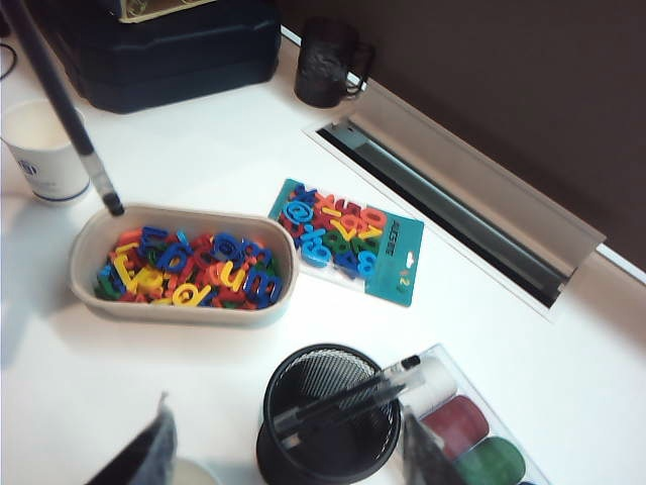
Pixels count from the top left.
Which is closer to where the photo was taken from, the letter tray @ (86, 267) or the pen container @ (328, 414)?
the pen container
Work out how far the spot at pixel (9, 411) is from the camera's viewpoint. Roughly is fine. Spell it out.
three hundred forty-four millimetres
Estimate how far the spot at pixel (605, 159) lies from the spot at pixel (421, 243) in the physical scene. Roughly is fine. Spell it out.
two hundred twenty-three millimetres
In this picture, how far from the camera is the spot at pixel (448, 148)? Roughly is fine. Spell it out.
six hundred nine millimetres
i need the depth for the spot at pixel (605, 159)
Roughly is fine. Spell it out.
five hundred seventeen millimetres
